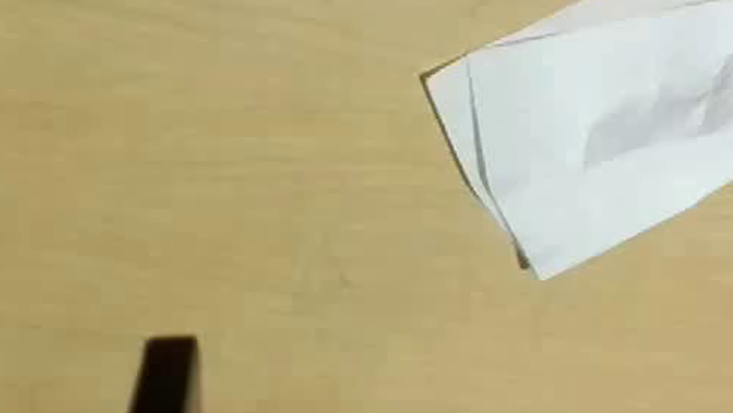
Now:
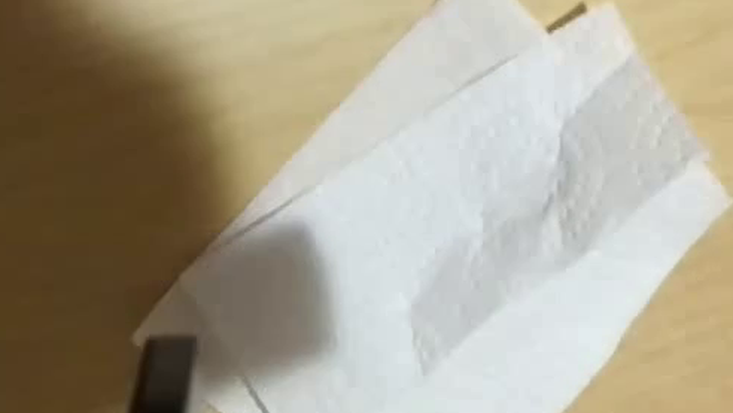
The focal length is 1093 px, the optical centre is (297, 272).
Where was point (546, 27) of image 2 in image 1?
out of view
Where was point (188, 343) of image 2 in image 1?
on the gripper
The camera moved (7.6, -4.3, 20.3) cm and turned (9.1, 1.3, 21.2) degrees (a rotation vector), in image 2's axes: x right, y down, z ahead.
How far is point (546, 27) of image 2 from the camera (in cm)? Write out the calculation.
In image 1: out of view, so can't triangulate
Depth by eye ≈ 32.6 cm
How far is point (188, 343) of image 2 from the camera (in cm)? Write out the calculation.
In image 1: it moves with the camera, so can't triangulate
Depth by eye ≈ 15.3 cm
